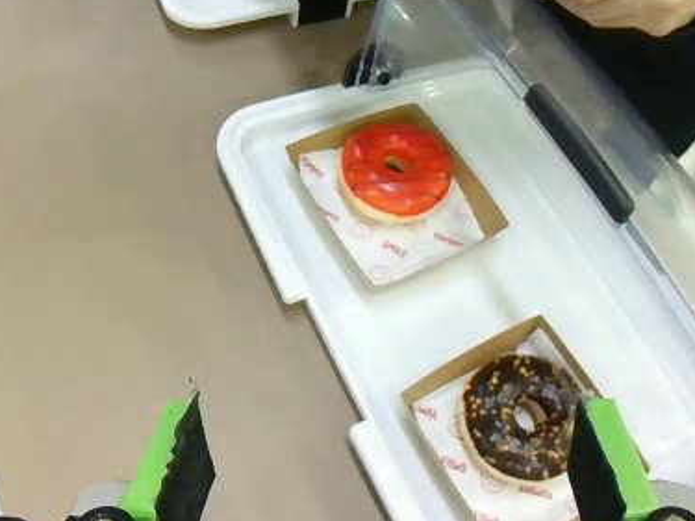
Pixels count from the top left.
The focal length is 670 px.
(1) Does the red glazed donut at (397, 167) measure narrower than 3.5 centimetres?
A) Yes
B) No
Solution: B
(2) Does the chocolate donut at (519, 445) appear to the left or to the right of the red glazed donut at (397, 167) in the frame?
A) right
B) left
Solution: A
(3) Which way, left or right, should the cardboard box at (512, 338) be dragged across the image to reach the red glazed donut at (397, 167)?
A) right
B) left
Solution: B
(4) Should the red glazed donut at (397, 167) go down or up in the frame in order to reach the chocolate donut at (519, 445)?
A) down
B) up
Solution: A
